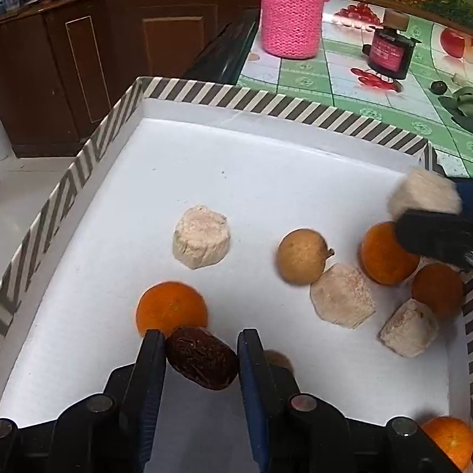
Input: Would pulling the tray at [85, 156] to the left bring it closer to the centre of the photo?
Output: No
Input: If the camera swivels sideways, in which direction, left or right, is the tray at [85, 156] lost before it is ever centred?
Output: Right
